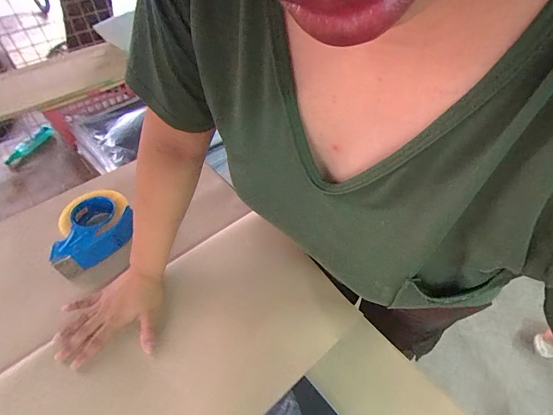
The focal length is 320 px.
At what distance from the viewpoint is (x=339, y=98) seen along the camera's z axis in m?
0.226

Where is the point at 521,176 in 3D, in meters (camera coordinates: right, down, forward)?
(0.119, -0.015, 0.156)

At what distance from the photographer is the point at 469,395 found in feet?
3.700

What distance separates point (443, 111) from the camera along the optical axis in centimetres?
17.7

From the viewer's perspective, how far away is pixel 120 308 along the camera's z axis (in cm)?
49.8

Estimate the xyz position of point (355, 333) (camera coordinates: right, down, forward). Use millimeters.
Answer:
(129, 205, 525)

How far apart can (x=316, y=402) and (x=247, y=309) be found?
0.175m

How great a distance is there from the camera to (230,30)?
0.764 ft

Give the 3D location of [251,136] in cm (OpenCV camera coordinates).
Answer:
(-2.2, -6.1, 27.8)

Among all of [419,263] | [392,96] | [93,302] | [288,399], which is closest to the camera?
[392,96]

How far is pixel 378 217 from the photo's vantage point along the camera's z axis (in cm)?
23.6

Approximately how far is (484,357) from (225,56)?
4.611 ft

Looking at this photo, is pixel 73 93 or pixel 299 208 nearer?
pixel 299 208

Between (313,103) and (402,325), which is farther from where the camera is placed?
(402,325)

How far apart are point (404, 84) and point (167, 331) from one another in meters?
0.465

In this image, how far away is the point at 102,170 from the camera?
113.7 centimetres

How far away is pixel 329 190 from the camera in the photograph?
0.845 ft

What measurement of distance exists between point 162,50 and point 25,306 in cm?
64.1

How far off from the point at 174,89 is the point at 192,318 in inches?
13.70

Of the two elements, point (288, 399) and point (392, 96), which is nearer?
point (392, 96)

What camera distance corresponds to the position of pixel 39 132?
139.6 cm

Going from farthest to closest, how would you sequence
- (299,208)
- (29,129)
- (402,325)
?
(29,129), (402,325), (299,208)

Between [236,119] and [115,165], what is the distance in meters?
0.902
